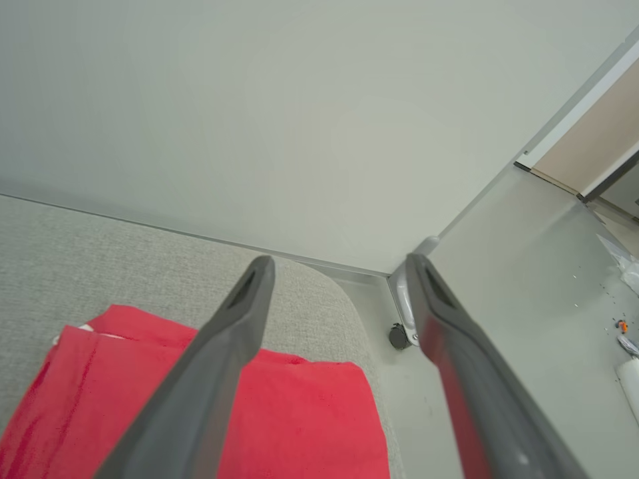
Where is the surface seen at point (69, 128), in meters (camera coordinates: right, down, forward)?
(-0.377, -0.167, 0.492)

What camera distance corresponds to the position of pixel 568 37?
0.492 m

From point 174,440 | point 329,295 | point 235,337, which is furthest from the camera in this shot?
point 329,295

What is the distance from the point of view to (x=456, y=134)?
1.947 feet

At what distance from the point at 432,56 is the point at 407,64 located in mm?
39

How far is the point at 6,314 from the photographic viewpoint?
18.3cm

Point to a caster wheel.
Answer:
[397,336]

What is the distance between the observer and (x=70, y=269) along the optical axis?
0.720 feet

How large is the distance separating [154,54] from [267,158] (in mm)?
219

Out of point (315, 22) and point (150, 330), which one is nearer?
point (150, 330)

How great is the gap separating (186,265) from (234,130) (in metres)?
0.328

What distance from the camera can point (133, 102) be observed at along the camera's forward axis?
47.7cm

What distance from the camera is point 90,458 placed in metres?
0.132

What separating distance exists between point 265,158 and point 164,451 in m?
0.554

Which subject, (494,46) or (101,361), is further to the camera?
(494,46)

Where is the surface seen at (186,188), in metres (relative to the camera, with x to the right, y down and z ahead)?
(-0.239, -0.092, 0.598)

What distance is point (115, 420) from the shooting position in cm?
14.3

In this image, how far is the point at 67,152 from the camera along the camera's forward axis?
0.518 m

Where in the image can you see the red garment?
(300, 413)
